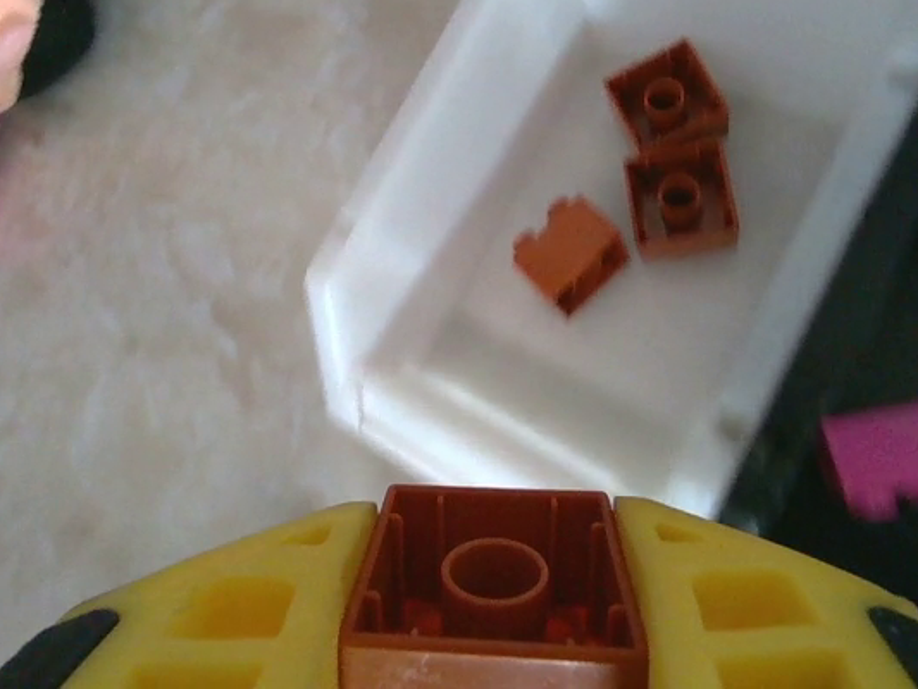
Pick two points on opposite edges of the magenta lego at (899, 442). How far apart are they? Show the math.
Physical size ≈ 2.4 cm
Opposite edges: (892, 405), (911, 500)
Apparent size = √((911 − 892)² + (500 − 405)²) = 97 px
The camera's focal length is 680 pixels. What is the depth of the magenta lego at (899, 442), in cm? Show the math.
Distance from the camera = focal length × physical size / apparent size = 680 × 2.4 / 97 = 16.8 cm
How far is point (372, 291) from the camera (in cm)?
20.8
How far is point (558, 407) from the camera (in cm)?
23.6
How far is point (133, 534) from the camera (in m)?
0.284
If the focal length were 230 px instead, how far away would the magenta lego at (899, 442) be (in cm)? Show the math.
Distance from the camera = focal length × physical size / apparent size = 230 × 2.4 / 97 = 5.7 cm
